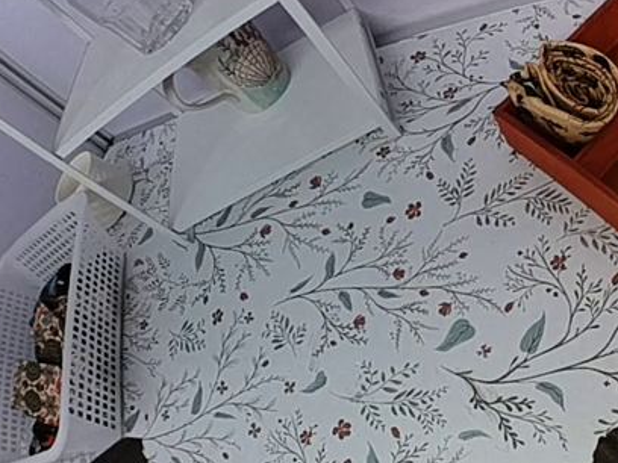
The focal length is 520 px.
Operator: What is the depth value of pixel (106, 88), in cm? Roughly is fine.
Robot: 46 cm
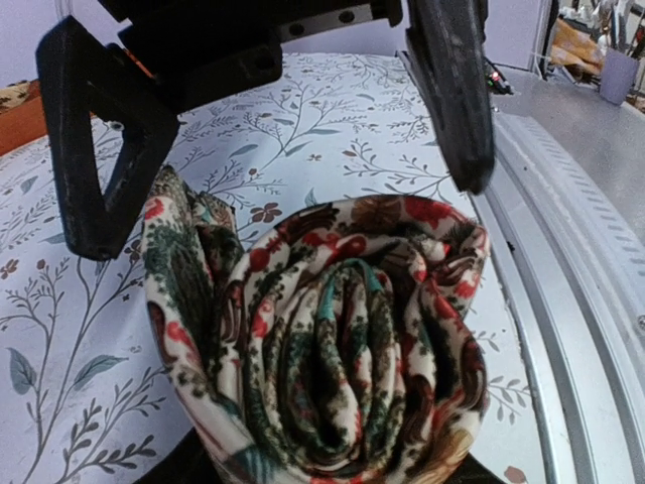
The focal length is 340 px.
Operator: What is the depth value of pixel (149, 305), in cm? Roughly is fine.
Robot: 5 cm
